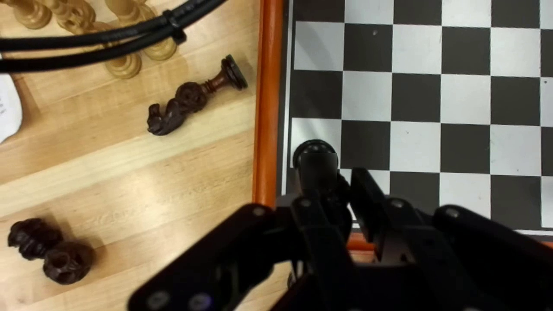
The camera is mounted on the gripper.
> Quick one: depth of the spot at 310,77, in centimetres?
25.8
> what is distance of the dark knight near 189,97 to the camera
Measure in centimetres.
25.6
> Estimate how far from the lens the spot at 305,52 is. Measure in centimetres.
25.9
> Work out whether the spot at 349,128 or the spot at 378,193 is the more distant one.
spot at 349,128
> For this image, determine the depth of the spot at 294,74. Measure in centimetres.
25.8
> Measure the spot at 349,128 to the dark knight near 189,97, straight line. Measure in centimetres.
13.1
